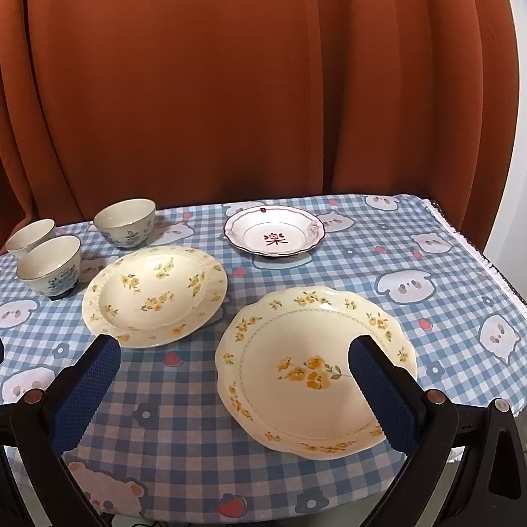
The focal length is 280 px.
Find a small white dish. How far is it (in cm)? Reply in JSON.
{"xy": [264, 230], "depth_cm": 51.9}
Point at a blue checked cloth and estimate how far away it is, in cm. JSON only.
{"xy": [163, 451], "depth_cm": 21.0}
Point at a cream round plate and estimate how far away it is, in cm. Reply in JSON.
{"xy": [286, 383], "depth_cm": 26.3}
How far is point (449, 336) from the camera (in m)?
0.284
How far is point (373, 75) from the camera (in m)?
0.452
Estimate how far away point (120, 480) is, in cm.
18.0
